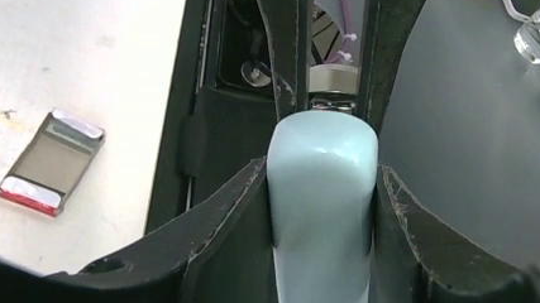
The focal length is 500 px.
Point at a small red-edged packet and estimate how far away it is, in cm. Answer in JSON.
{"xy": [39, 182], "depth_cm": 33.2}
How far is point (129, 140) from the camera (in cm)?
38.7
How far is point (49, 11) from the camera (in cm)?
40.6
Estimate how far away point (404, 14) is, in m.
0.116
